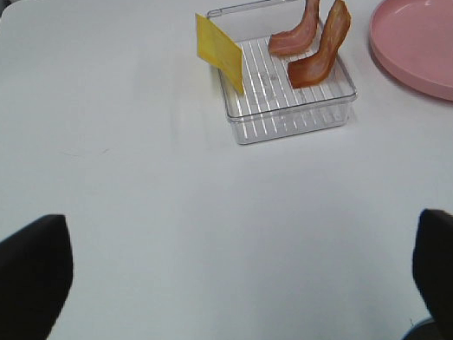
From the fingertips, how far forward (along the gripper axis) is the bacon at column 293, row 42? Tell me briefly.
Roughly 17.2 in ahead of the tips.

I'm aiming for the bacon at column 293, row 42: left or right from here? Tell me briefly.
I'm going with right.

